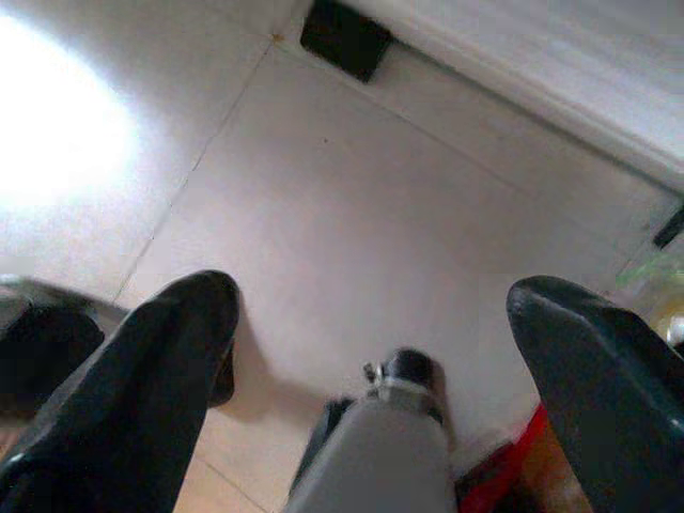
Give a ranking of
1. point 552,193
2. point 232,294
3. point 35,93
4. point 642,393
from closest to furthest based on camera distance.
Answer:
1. point 642,393
2. point 232,294
3. point 552,193
4. point 35,93

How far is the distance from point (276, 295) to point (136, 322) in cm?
55.7

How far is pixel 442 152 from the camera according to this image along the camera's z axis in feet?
1.88

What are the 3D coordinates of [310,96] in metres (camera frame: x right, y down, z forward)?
(-0.046, -0.217, 0.609)

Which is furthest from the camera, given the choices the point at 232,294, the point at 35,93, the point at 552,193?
the point at 35,93

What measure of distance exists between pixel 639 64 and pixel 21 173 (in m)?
0.86

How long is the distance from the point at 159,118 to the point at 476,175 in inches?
18.48

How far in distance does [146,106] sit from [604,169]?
2.096 feet

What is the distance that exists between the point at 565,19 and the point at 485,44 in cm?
8.3

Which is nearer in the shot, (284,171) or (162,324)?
(162,324)

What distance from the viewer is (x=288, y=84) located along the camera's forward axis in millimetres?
615

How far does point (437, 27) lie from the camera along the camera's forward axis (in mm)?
501

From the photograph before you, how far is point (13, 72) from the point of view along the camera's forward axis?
702 millimetres

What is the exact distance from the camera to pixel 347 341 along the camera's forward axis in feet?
1.98

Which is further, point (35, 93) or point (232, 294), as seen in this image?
point (35, 93)

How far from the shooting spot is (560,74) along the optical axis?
470 millimetres

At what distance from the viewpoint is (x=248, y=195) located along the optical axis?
0.63m

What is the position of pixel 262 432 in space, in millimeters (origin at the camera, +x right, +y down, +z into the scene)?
(-119, 266, 634)

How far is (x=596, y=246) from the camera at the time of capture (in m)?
0.54

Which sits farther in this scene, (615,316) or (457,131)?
(457,131)

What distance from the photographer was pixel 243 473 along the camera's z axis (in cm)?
63.8

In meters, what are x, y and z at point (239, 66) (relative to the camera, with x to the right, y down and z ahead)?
(-0.150, -0.268, 0.627)

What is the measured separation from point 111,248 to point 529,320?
698mm
